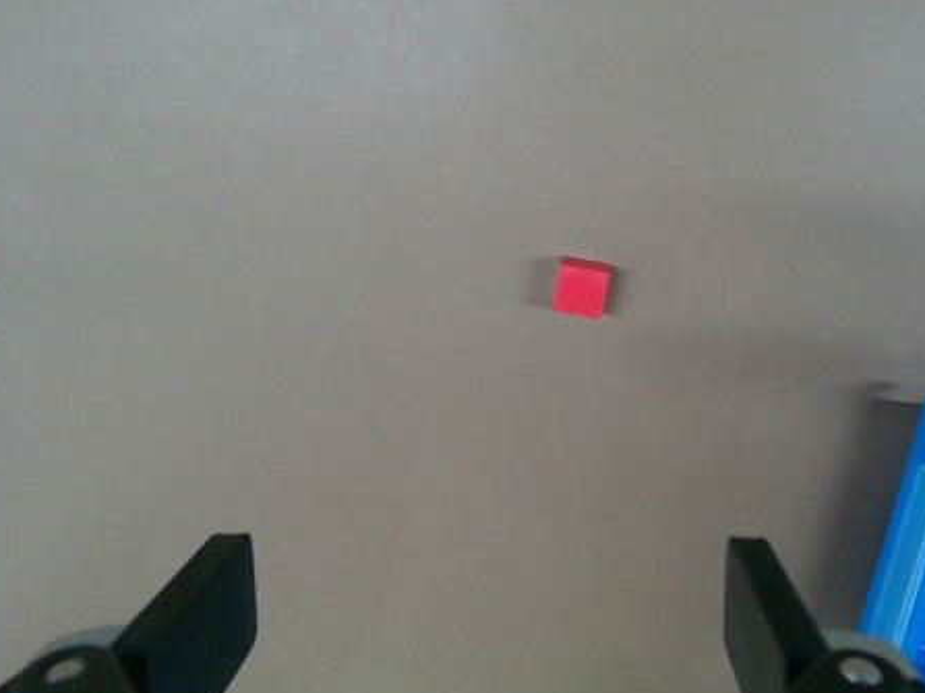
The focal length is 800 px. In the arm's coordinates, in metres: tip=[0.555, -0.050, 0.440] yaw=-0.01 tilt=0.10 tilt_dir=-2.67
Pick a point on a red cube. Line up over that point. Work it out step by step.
Red cube: at (584, 278)
Spot straight below the gripper: (580, 294)
Gap right in the image ≈ 0.003 m
Gap up in the image ≈ 0.011 m
Image right, in the arm's axes = (cos(yaw), sin(yaw)) = (cos(-0.01), sin(-0.01)) = (1.000, -0.010)
Image up, in the arm's axes = (-sin(yaw), cos(yaw)) = (0.010, 1.000)
Move = gap right × image right + gap up × image up = 0.003 × (1.000, -0.010) + 0.011 × (0.010, 1.000) = (0.003, 0.011) m
Goal = tip + move = (0.555, -0.050) + (0.003, 0.011) = (0.558, -0.039) m
Distance to move = √(0.003² + 0.011²) = 0.011 m
Lined up before the move (within 0.02 m)? 0.011 < 0.02, so yes
